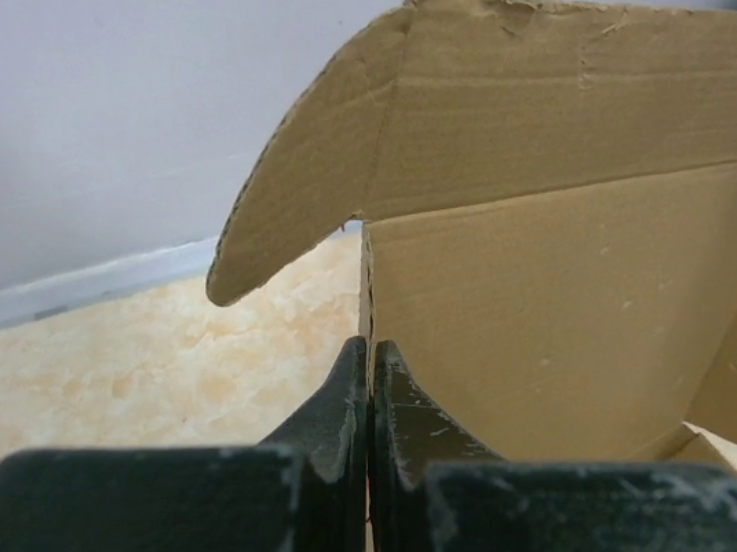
the depth at point (288,253)? 12.1cm.
Can you tell how far point (649,244) is from the camera? 21.1cm.
Between point (298,119) and point (650,529), which is further from where the shot was taken? Point (298,119).
Point (520,368): less than 9cm from camera? (yes/no) No.
Depth estimate for point (361,430), please. 8.9cm.
What's the distance from my viewpoint to point (460,10)? 11.1cm.
Kindly provide the distance between point (650,529) and point (460,10). 10.6cm.
